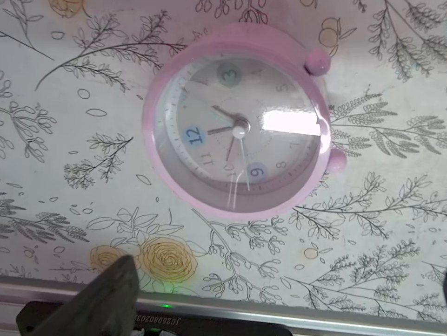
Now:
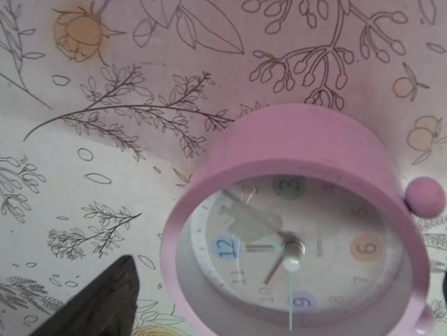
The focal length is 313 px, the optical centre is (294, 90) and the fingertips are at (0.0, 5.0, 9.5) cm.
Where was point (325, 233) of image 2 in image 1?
[261, 110]
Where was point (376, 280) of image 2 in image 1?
[306, 143]
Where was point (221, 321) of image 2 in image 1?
[200, 194]
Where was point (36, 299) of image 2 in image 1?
[61, 230]
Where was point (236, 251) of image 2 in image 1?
[201, 137]
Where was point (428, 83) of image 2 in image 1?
out of view
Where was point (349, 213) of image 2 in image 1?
[274, 90]
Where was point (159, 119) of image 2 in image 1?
[135, 54]
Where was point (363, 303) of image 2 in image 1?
[300, 164]
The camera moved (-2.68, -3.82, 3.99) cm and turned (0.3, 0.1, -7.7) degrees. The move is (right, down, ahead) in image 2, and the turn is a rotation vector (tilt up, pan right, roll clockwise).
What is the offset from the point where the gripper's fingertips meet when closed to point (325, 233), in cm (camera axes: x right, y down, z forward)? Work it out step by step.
In image 1: (261, 110)
Lens distortion: small
With the camera's turn undone = (261, 110) rotated by (-0.3, -0.1, 7.7) degrees = (258, 107)
Shift in y = 107 − 233 = -126 px
Pixels from centre = 107 − 90 = 17 px
Depth = (focal length × move down − pixels from centre × move ahead) ÷ shift = (313 × (-3.82) − 17 × 3.99) ÷ (-126) = (-1195.66 − 67.83) ÷ (-126) = -1263.49 ÷ (-126) = 10.0 cm
Right of the camera ≈ 1.0 cm
Down from the camera ≈ 4.3 cm
Offset = (right, down, depth) − fingertips = (1.0, 4.3, 10.0) − (0.0, 5.0, 9.5) = (1.0, -0.7, 0.5) cm
Between the fingers? maybe
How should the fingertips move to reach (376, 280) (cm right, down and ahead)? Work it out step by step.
In image 1: (306, 143)
Lens distortion: small
With the camera's turn undone = (306, 143) rotated by (-0.3, -0.1, 7.7) degrees = (298, 146)
Shift in y = 146 − 280 = -134 px
Pixels from centre = 146 − 90 = 56 px
Depth = (focal length × move down − pixels from centre × move ahead) ÷ shift = (313 × (-3.82) − 56 × 3.99) ÷ (-134) = (-1195.66 − 223.44) ÷ (-134) = -1419.1 ÷ (-134) = 10.6 cm
Right of the camera ≈ 2.8 cm
Down from the camera ≈ 6.0 cm
Offset = (right, down, depth) − fingertips = (2.8, 6.0, 10.6) − (0.0, 5.0, 9.5) = (2.8, 1.0, 1.1) cm
Between the fingers? maybe
